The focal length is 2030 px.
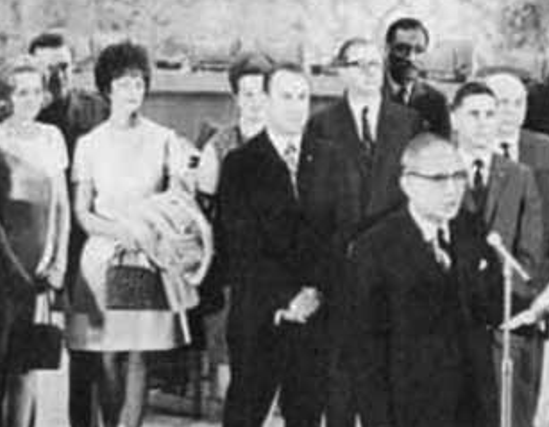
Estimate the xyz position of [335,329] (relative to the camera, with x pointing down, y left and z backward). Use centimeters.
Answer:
(45, -24, -800)

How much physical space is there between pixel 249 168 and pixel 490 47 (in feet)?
31.2

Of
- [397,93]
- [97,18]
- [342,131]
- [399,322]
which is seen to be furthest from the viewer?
[97,18]

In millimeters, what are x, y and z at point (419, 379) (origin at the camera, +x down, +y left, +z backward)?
(570, -497, -7048)

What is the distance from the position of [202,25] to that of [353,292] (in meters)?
9.84

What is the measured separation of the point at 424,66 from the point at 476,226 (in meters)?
8.77

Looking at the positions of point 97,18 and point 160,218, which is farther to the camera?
point 97,18

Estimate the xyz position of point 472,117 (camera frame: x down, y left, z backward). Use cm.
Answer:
(-38, -78, -805)

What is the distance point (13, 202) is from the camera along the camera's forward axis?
8.72 meters

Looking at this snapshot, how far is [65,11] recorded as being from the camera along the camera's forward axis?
16547 mm

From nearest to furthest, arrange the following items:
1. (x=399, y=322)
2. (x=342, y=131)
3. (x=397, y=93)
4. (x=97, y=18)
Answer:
(x=399, y=322) < (x=342, y=131) < (x=397, y=93) < (x=97, y=18)

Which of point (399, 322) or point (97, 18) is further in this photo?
point (97, 18)

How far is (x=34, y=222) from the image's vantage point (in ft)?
28.6

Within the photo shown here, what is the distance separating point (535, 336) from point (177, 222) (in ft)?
5.09

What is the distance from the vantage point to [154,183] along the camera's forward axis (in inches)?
339

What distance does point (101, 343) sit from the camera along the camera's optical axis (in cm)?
864

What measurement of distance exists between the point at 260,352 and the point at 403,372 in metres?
0.91

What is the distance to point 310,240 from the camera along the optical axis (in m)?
7.93

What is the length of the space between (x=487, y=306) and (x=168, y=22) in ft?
31.7

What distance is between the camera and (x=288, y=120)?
8.05 m

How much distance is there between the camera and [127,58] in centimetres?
856

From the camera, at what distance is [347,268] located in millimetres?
7410

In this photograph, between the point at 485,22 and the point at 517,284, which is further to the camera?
the point at 485,22
